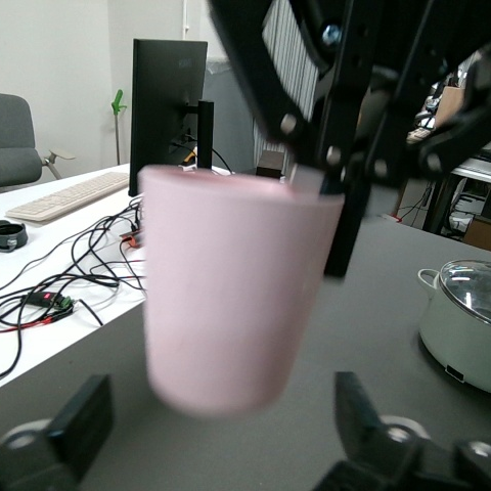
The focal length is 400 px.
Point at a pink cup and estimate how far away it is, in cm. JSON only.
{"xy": [238, 244], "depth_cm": 13.0}
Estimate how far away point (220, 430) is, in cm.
54.3
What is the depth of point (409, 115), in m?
0.143
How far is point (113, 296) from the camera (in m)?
0.786
